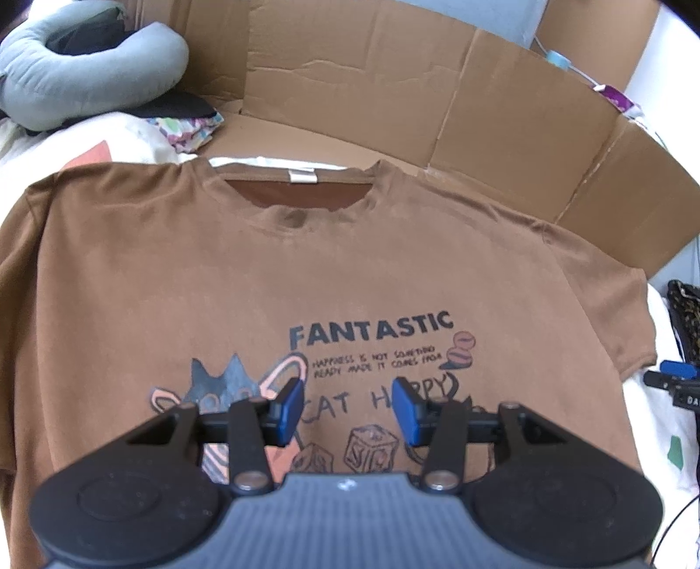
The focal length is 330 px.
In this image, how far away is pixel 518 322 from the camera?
243 mm

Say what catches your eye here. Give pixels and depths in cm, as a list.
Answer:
- cardboard (481,110): 31.6 cm
- brown T-shirt (263,272): 21.8 cm

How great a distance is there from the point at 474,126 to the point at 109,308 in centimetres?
42.5

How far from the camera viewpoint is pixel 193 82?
0.38 metres

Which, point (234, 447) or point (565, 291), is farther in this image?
point (565, 291)

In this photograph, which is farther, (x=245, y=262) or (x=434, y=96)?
(x=434, y=96)

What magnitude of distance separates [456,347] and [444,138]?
29.3 centimetres

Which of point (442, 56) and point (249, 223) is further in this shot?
point (442, 56)

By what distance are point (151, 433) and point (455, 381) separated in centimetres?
17.8

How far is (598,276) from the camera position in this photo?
1.022 feet

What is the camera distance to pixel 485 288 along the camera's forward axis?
256 millimetres

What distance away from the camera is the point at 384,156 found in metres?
0.41

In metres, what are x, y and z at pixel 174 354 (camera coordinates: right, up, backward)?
(-0.103, -0.028, -0.172)

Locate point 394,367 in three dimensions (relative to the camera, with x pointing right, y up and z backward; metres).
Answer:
(0.029, -0.037, -0.197)

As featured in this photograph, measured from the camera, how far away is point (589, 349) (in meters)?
0.24

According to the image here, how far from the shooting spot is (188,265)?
208mm

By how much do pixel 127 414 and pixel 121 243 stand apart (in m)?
0.13

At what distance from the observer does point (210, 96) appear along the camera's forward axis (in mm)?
406
